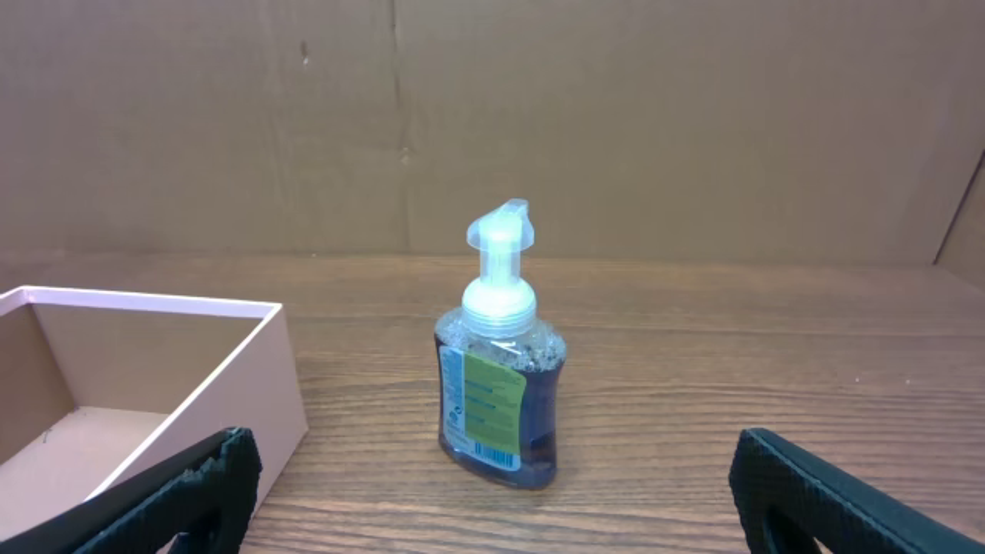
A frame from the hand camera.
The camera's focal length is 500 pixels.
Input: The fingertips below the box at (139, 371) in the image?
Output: yes
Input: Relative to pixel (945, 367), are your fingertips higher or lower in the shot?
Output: lower
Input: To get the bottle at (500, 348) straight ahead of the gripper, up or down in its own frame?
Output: down
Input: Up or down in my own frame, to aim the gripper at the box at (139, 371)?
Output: down
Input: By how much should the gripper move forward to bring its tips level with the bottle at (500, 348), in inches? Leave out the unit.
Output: 6.4
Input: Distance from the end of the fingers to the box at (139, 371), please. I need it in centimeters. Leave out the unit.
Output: 35.5
